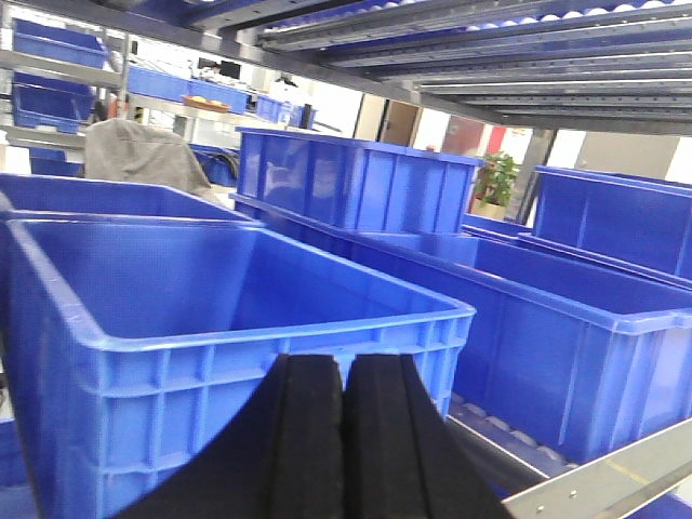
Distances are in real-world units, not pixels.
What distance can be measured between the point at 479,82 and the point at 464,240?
1.295ft

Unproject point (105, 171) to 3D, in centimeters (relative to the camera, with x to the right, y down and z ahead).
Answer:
(-83.5, -23.5, 194.0)

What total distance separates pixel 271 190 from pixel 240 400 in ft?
2.601

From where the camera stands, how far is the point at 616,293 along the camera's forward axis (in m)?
0.861

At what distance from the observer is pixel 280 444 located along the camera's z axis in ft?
0.277

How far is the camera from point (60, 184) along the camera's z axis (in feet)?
3.230

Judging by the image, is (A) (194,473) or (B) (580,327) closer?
(A) (194,473)

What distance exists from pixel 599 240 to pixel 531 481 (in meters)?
0.653

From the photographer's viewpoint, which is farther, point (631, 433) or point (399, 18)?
point (399, 18)

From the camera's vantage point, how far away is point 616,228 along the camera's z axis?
1.020 m

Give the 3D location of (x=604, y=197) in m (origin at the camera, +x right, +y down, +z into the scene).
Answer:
(0.516, -0.075, 1.035)

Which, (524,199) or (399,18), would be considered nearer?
(399,18)

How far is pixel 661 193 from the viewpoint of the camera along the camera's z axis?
954 mm

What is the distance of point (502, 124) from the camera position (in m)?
1.598

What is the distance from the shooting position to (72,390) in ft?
1.033

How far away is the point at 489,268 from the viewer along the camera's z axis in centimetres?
103.3

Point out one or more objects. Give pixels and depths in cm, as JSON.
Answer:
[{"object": "blue bin", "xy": [215, 281], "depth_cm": 71.7}]

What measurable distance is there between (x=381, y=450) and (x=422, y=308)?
1.375 feet
